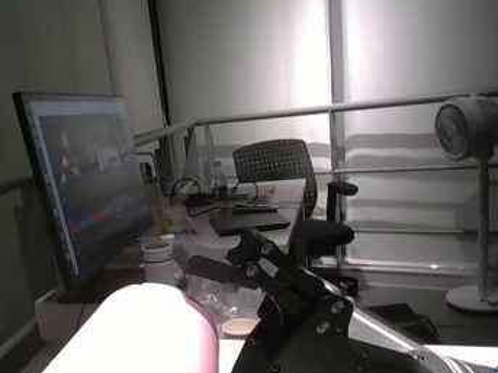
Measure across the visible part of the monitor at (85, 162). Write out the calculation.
Physical size ≈ 36.3 cm
Opposite edges: (68, 96), (110, 258)
Size in the image = √((110 - 68)² + (258 - 96)²) = 167 px
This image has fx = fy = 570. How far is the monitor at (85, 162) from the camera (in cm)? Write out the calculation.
Depth = focal length × physical size / size in the image = 570 × 36.3 / 167 = 123.9 cm
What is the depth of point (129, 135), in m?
1.649
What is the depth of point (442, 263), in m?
3.160
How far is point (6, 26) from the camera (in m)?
1.705
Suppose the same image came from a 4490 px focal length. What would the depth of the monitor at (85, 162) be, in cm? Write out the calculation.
Depth = focal length × physical size / size in the image = 4490 × 36.3 / 167 = 976.0 cm
